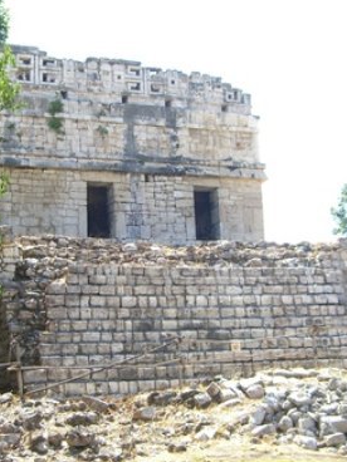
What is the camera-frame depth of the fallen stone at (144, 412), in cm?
949.2
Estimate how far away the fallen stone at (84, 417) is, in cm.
907.0
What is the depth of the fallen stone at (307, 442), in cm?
865.6
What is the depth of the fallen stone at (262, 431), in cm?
882.8
